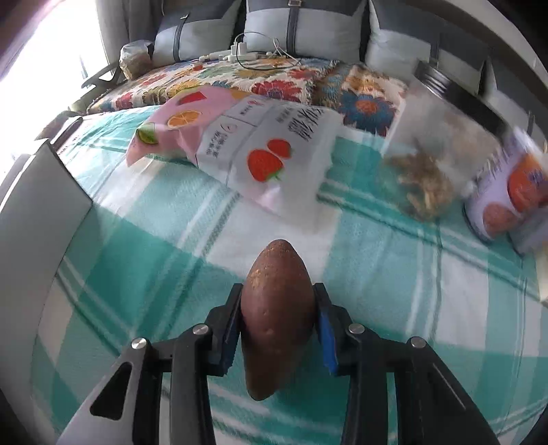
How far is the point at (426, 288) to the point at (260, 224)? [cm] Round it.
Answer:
Around 14 cm.
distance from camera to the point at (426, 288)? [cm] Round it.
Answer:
About 12 cm from the camera.
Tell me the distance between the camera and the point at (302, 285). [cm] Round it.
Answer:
About 10 cm.
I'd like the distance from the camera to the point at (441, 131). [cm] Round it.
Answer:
Roughly 11 cm.
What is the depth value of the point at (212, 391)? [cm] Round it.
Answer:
Close to 10 cm.
